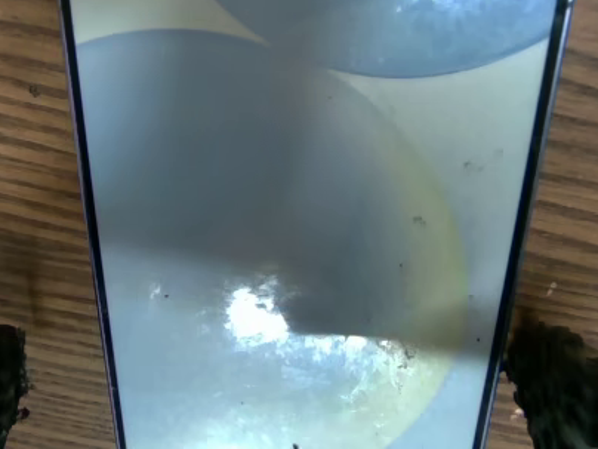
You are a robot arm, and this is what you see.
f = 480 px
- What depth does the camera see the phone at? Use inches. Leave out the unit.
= 3
